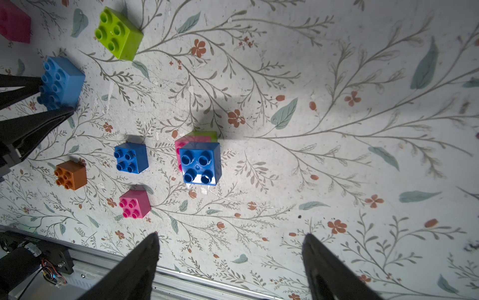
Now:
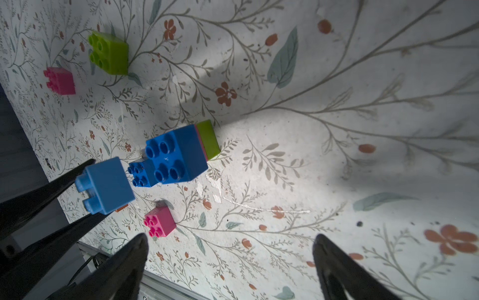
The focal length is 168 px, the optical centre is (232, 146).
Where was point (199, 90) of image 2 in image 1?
[214, 107]
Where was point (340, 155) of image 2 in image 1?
[300, 177]
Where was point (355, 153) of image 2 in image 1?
[308, 179]
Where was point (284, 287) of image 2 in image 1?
[241, 254]
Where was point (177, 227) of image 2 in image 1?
[151, 210]
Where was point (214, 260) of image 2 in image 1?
[185, 237]
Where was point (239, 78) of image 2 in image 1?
[250, 112]
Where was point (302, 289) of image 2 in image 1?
[254, 255]
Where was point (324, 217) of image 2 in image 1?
[281, 211]
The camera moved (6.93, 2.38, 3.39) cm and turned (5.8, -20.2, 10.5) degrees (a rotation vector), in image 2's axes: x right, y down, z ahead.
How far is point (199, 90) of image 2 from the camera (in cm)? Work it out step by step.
In image 1: (214, 107)
Lens distortion: small
With the camera's turn undone = (214, 107) rotated by (-5.8, 20.2, -10.5) degrees = (268, 123)
Shift in x = 268 - 199 = 69 px
Pixels from centre = 268 - 232 = 36 px
Depth = (focal length * move right - pixels from centre * move ahead) / shift = (168 * 6.93 - 36 * 3.39) / 69 = (1164.24 - 122.04) / 69 = 1042.2 / 69 = 15.1 cm
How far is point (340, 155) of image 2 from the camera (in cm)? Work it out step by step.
In image 1: (300, 177)
Lens distortion: small
With the camera's turn undone = (300, 177) rotated by (-5.8, 20.2, -10.5) degrees = (396, 182)
Shift in x = 396 - 340 = 56 px
Pixels from centre = 396 - 232 = 164 px
Depth = (focal length * move right - pixels from centre * move ahead) / shift = (168 * 6.93 - 164 * 3.39) / 56 = (1164.24 - 555.96) / 56 = 608.28 / 56 = 10.9 cm
